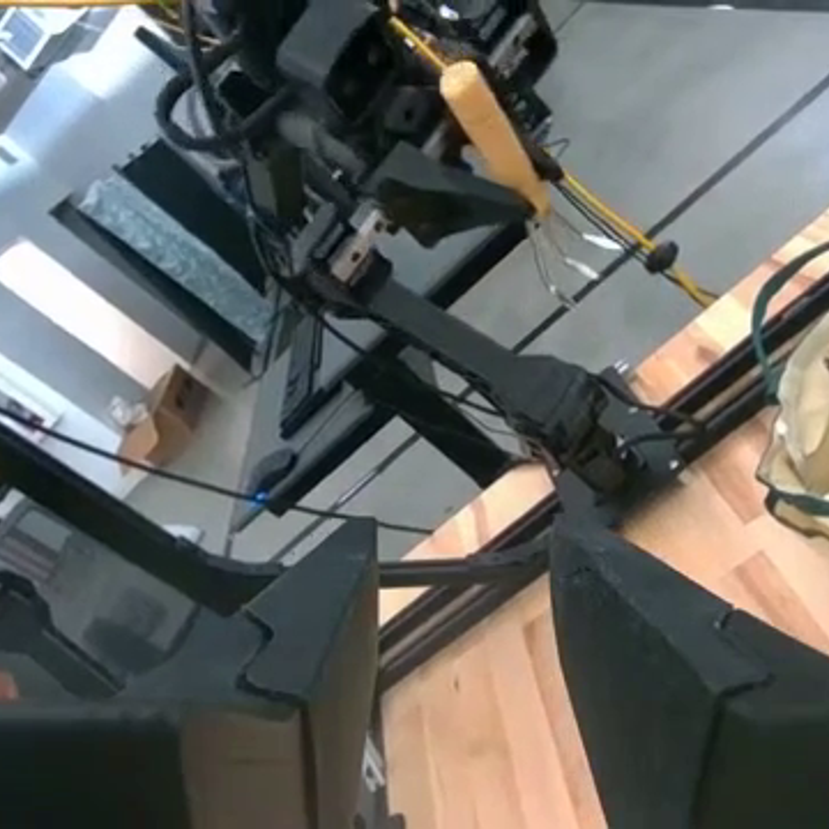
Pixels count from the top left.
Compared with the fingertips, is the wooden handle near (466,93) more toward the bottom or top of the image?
top

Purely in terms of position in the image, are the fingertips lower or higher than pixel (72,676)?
higher

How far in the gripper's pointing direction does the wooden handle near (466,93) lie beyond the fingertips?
9 inches

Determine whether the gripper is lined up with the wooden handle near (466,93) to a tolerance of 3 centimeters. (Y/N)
N

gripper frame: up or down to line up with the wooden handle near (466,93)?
up

